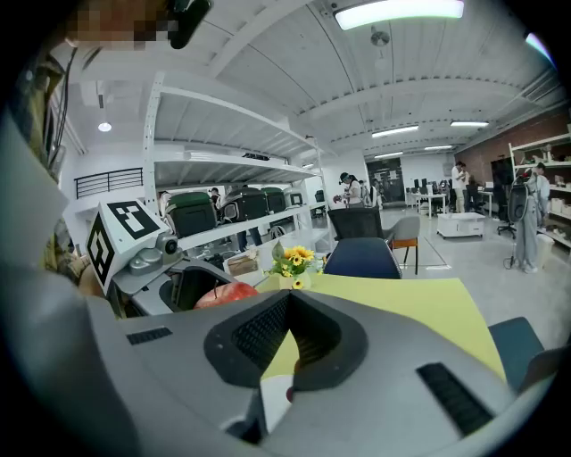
camera to the point at <178, 263> longer than camera to the point at <190, 144>? Yes or no?

No.

From this vantage point, how far off is the point at <322, 124>?

2.97 meters.

How far are the point at <178, 263> and the point at <358, 140> from each other?

5.53 meters.

Tell me the distance from the viewpoint to the point at <358, 140>.

3.97 meters.

